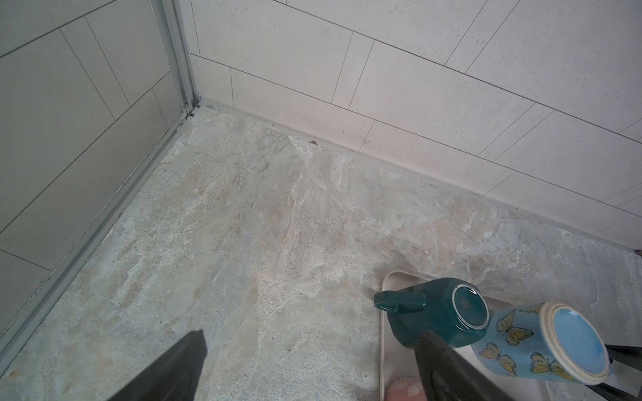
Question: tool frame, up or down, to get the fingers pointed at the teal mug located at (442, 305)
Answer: down

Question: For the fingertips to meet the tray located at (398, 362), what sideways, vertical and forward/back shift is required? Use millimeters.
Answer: right 129 mm, down 235 mm and forward 134 mm

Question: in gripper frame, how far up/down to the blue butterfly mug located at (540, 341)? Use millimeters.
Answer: down 157 mm

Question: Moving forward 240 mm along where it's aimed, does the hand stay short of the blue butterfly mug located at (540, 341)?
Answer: no

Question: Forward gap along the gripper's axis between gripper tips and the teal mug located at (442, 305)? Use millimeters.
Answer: 124 mm

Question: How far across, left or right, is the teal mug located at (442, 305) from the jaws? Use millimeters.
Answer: right 156 mm

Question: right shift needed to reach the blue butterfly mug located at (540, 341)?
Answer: yes

